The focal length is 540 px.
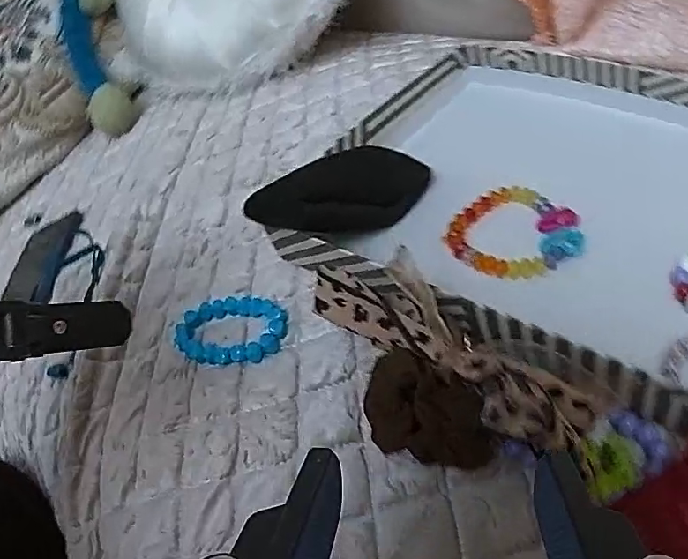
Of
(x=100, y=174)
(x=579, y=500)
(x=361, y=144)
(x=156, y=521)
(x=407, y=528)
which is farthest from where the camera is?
(x=100, y=174)

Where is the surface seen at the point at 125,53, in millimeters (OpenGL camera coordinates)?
(-310, 314, -667)

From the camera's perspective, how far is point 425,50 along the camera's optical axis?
1.735 ft

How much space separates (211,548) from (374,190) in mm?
206

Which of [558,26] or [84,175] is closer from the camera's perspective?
[558,26]

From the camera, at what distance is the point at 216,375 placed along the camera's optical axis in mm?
287

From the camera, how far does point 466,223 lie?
300mm

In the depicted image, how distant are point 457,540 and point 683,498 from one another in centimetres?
8.6

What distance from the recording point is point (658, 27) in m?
0.367

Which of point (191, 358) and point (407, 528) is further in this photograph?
point (191, 358)

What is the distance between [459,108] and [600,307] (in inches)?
8.50

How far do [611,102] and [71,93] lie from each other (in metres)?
0.646

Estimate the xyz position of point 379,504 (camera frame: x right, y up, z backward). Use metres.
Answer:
(0.013, -0.091, -0.208)

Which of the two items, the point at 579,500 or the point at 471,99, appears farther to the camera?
the point at 471,99

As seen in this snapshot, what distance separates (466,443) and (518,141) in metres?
0.226

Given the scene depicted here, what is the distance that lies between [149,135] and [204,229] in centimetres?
24.9

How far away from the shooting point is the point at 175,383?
29.2 cm

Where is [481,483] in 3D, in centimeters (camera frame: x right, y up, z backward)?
(5.3, -8.1, -20.0)

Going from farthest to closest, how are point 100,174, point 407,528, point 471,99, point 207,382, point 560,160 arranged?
point 100,174
point 471,99
point 560,160
point 207,382
point 407,528

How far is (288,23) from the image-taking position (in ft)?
1.658

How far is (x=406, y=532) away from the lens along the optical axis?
0.195 metres

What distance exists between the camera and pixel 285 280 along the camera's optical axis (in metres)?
0.326

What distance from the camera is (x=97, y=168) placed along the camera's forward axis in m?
0.579
